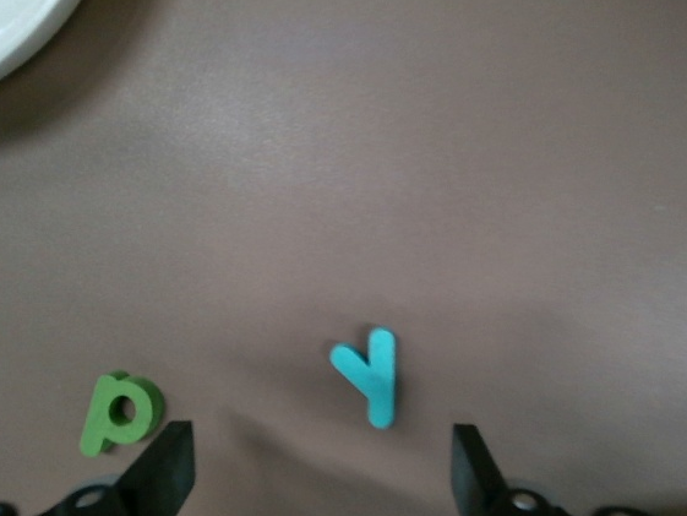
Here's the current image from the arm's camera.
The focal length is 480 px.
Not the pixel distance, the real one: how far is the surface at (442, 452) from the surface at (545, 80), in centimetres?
14.0 cm
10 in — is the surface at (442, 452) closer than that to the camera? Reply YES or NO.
YES
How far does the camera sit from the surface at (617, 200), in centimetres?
16.5 cm
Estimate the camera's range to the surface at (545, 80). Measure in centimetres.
16.7 cm
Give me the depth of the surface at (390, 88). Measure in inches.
6.8 in
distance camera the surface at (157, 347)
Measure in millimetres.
181 mm
